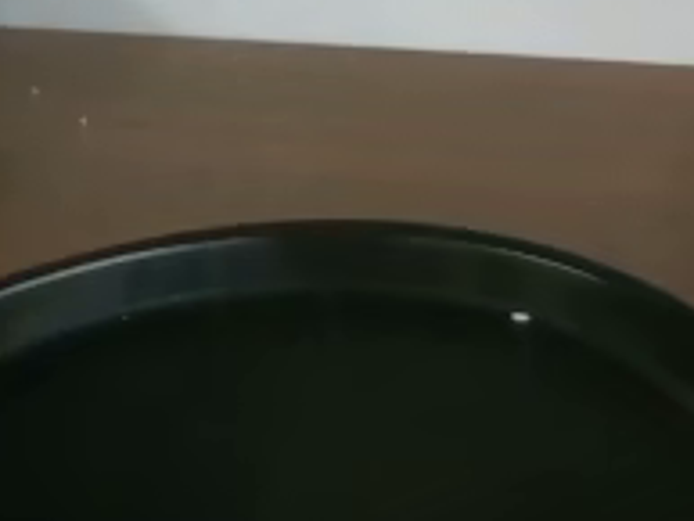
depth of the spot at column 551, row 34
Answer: 24.5 in
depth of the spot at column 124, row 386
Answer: 16.6 in
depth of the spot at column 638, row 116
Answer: 22.0 in
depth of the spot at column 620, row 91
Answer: 23.0 in
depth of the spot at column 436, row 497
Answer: 13.8 in
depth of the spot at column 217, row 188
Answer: 21.3 in
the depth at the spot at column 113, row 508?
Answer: 14.5 in
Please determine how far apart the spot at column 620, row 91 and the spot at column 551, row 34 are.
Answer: 2.4 in
